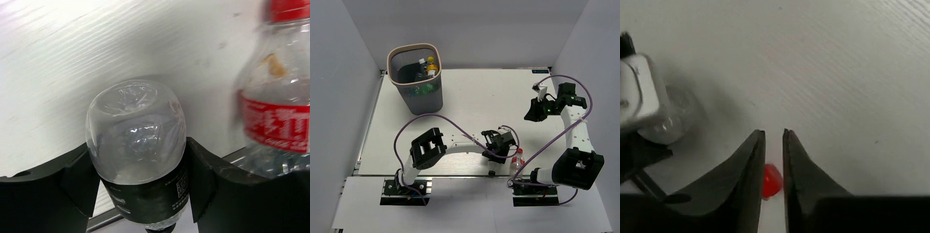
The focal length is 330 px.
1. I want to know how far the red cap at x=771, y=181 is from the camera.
about 30.9 centimeters
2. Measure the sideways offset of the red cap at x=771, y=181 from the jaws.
1.0 centimeters to the left
